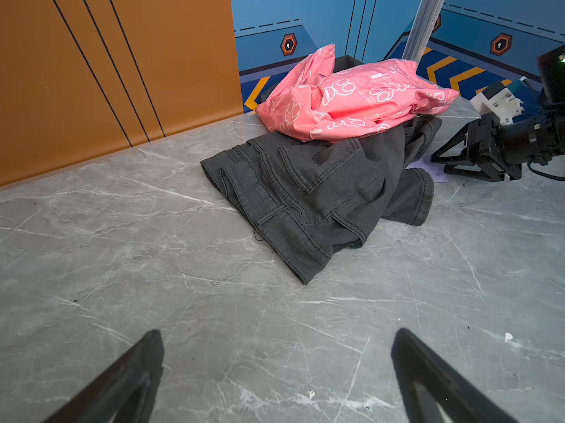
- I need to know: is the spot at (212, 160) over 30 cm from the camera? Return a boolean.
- True
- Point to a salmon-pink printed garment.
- (352, 99)
